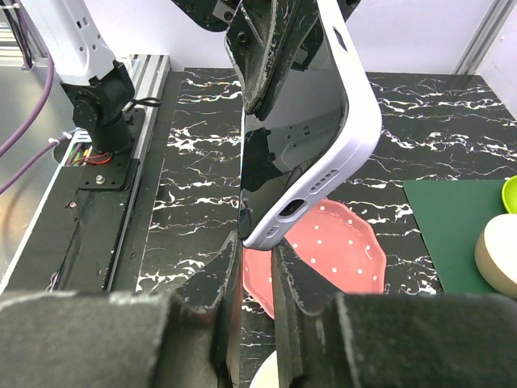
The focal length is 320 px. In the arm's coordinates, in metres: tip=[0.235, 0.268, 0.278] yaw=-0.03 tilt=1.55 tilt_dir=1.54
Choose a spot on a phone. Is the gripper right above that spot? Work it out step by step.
Phone: at (318, 133)
Where the gripper would land: (257, 238)
Error right in the picture ≈ 0.014 m
Error up in the picture ≈ -0.003 m
Picture right, in the arm's axes = (cos(yaw), sin(yaw)) = (cos(-0.03), sin(-0.03)) = (1.000, -0.030)
Picture up, in the arm's axes = (-sin(yaw), cos(yaw)) = (0.030, 1.000)
Move = error right · picture right + error up · picture up = 0.014 · (1.000, -0.030) + (-0.003) · (0.030, 1.000) = (0.014, -0.003) m
Goal = tip + move = (0.235, 0.268) + (0.014, -0.003) = (0.249, 0.265) m
Length of the move = √(0.014² + (-0.003)²) = 0.014 m
Lined up (within 0.02 m)? 0.014 < 0.02, so yes
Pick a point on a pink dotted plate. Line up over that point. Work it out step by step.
Pink dotted plate: at (331, 238)
Where the gripper would land: (257, 238)
Error right in the picture ≈ 0.119 m
Error up in the picture ≈ 0.157 m
Picture right, in the arm's axes = (cos(yaw), sin(yaw)) = (cos(-0.03), sin(-0.03)) = (1.000, -0.030)
Picture up, in the arm's axes = (-sin(yaw), cos(yaw)) = (0.030, 1.000)
Move = error right · picture right + error up · picture up = 0.119 · (1.000, -0.030) + 0.157 · (0.030, 1.000) = (0.124, 0.153) m
Goal = tip + move = (0.235, 0.268) + (0.124, 0.153) = (0.359, 0.421) m
Length of the move = √(0.124² + 0.153²) = 0.197 m
Lined up before the move (within 0.02 m)? 0.197 ≥ 0.02, so no
